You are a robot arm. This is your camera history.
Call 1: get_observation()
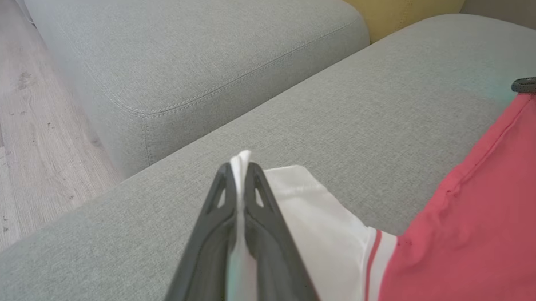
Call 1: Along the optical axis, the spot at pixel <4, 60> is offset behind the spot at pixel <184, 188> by 867 mm.
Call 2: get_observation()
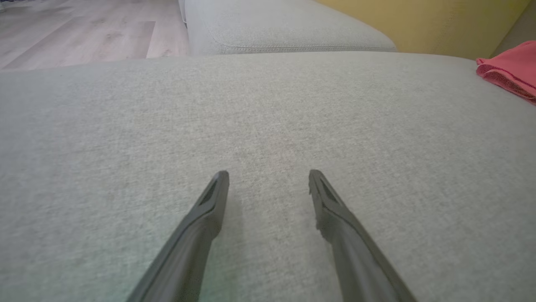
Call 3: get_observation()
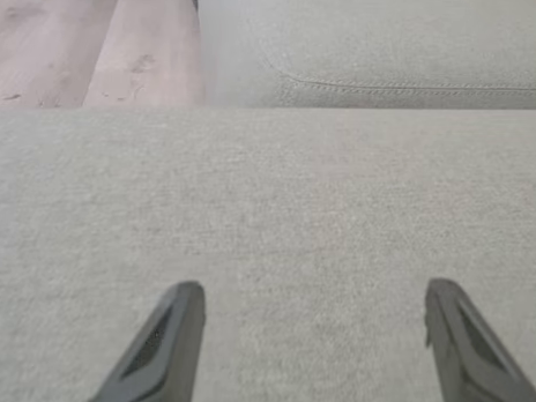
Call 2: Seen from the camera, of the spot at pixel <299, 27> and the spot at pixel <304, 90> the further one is the spot at pixel <299, 27>.
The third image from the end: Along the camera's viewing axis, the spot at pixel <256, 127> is 317 mm out.
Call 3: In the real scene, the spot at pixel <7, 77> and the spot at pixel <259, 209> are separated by 1329 mm, point to point.
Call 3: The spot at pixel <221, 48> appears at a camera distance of 777 mm.
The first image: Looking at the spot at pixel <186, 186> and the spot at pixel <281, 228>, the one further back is the spot at pixel <186, 186>.
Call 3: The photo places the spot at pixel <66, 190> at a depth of 266 mm.
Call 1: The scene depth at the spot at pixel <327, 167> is 258 mm.
